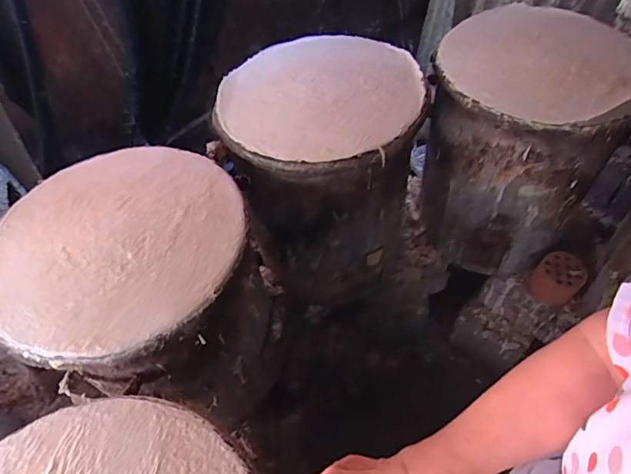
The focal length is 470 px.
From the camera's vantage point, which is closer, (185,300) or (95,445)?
(95,445)

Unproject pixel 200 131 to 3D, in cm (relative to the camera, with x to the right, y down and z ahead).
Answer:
(-41.6, -38.0, 168.6)

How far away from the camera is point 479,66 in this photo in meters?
0.842

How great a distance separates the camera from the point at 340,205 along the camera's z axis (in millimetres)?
839

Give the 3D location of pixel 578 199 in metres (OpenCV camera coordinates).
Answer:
(0.560, -0.080, 0.993)

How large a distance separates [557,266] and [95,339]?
975 mm

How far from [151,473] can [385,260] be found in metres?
0.720

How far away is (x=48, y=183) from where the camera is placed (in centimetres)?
75.9

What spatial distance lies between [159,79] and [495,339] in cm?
131.2

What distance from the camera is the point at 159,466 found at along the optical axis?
1.586 ft

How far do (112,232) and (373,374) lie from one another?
0.849 metres

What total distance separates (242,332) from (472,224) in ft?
1.893

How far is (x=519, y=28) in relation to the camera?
36.18 inches

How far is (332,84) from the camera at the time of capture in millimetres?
841

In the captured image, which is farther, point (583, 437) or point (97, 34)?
point (97, 34)

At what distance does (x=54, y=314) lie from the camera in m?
0.612

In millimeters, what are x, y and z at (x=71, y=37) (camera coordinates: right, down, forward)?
(-795, -652, 1520)

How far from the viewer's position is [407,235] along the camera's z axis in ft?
4.020

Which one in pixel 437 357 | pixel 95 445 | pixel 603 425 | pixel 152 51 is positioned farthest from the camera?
pixel 152 51

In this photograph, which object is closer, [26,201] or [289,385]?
[26,201]

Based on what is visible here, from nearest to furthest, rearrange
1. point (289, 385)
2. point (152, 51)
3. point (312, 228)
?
point (312, 228)
point (289, 385)
point (152, 51)

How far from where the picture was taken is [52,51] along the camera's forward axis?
1.566 metres

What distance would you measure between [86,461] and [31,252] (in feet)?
1.081
